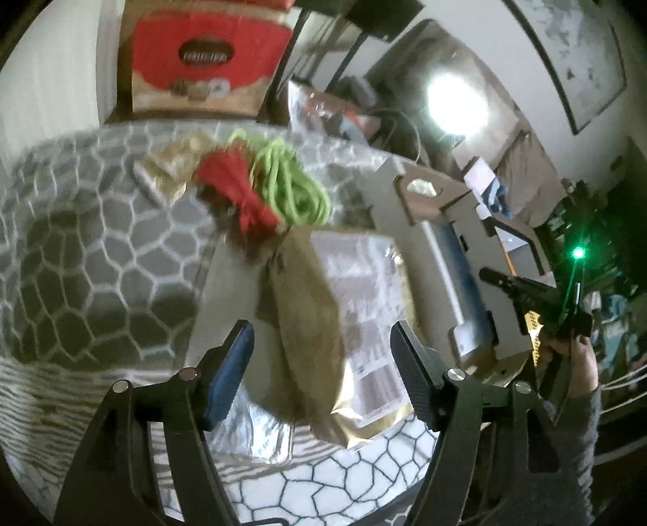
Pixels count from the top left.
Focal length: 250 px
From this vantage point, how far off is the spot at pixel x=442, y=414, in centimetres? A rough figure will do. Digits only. 6
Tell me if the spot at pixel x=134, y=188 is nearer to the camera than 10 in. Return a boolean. true
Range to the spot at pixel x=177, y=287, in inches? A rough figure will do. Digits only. 6
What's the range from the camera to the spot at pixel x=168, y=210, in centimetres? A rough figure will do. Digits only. 17
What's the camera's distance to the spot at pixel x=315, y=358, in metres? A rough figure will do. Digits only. 0.13
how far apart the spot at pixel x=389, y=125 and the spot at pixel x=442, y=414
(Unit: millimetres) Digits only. 849
